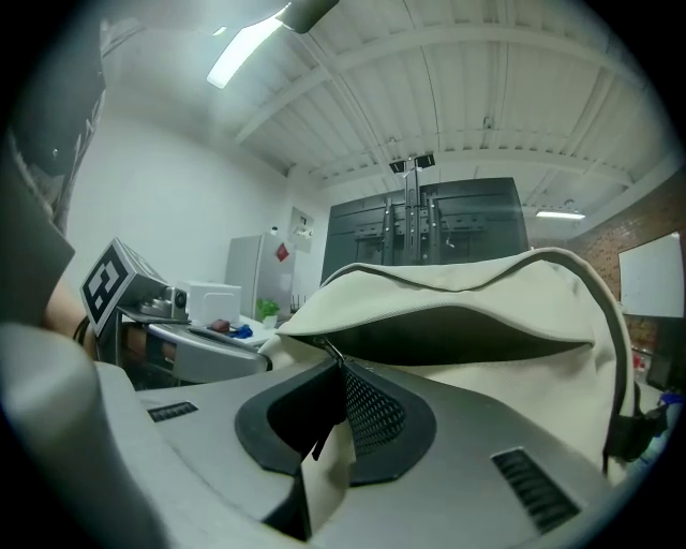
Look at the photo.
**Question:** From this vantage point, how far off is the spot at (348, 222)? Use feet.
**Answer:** 3.6 ft.

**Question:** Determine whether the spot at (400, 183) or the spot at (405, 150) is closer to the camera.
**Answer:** The spot at (405, 150).

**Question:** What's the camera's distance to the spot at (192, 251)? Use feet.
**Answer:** 4.3 ft.

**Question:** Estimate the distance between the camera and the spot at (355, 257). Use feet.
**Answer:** 3.3 ft.

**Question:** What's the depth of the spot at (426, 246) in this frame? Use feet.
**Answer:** 2.3 ft.

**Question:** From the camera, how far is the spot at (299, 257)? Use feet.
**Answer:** 7.9 ft.

